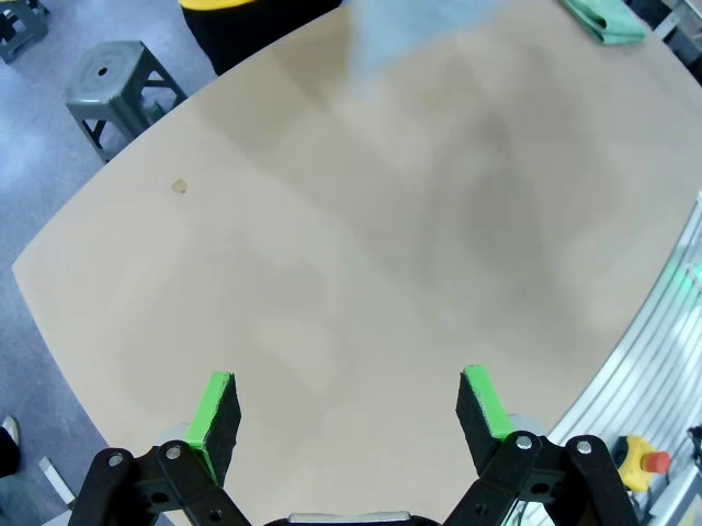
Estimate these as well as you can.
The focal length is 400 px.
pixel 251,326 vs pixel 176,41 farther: Pixel 176,41.
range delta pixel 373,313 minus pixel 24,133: -36 inches.
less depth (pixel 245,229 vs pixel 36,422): Pixel 245,229.
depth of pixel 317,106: 18 inches.
